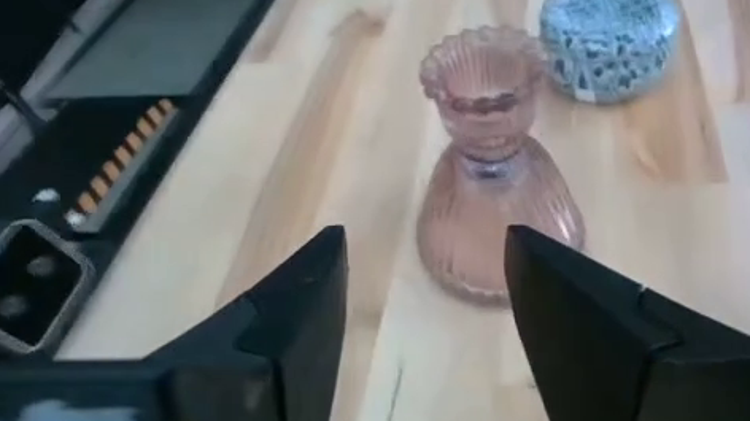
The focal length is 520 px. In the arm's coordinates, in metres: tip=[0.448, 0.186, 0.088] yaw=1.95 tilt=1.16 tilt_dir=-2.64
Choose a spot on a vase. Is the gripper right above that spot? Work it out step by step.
Vase: pixel (498, 186)
Going straight down, the gripper lands at: (491, 412)
Gap right in the image ≈ 0.015 m
Gap up in the image ≈ 0.063 m
Image right, in the arm's axes = (cos(yaw), sin(yaw)) = (cos(1.95), sin(1.95)) = (-0.370, 0.929)
Image up, in the arm's axes = (-sin(yaw), cos(yaw)) = (-0.929, -0.370)
Move = gap right × image right + gap up × image up = 0.015 × (-0.370, 0.929) + 0.063 × (-0.929, -0.370) = (-0.064, -0.009) m
Target = tip + move = (0.448, 0.186) + (-0.064, -0.009) = (0.384, 0.177) m
Distance to move = √((-0.064)² + (-0.009)²) = 0.065 m
Lined up (within 0.02 m)? 0.065 ≥ 0.02, so no
